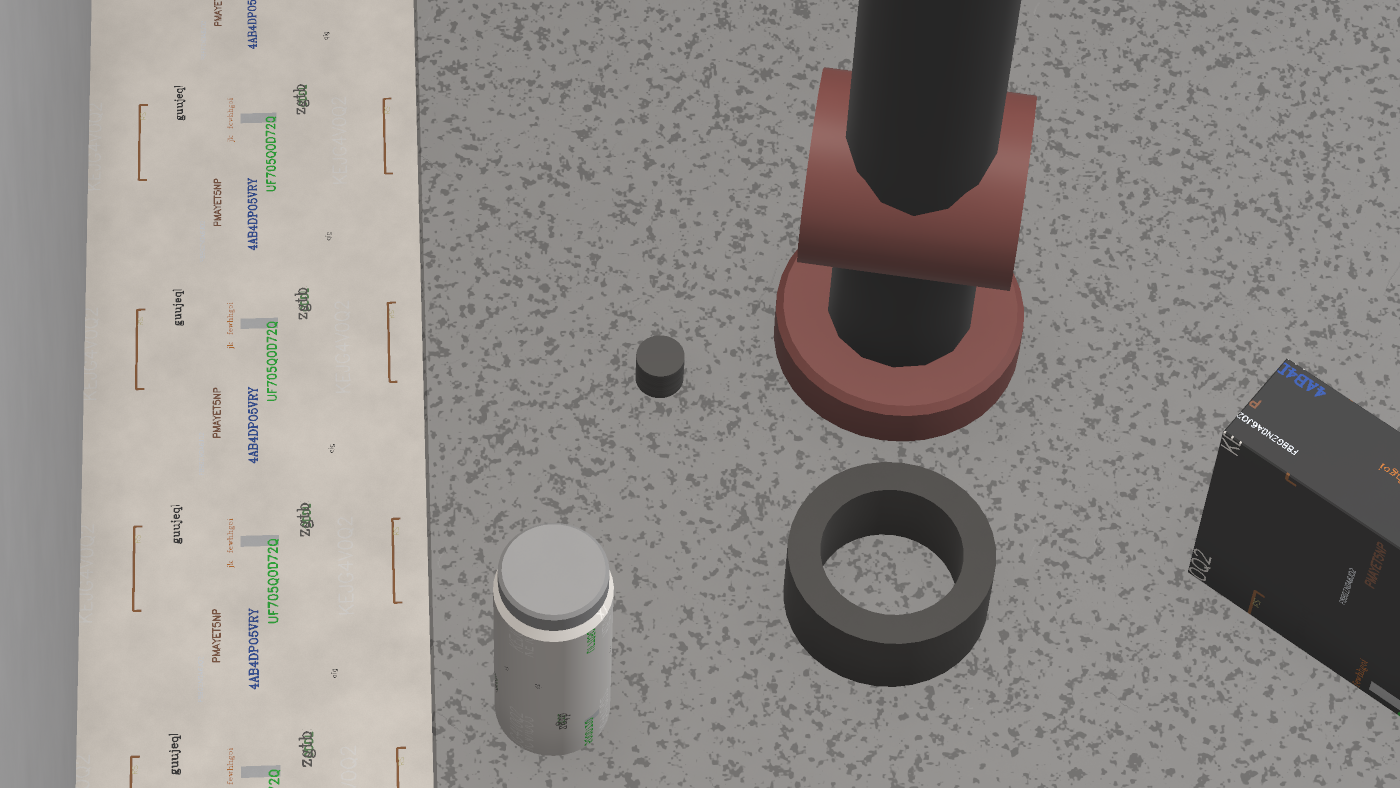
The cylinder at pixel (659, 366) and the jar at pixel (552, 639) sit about 0.26 metres from each other.
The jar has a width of 0.06 metres.
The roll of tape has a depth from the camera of 2.44 metres.
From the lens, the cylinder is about 2.49 metres away.
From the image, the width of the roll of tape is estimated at 0.11 metres.
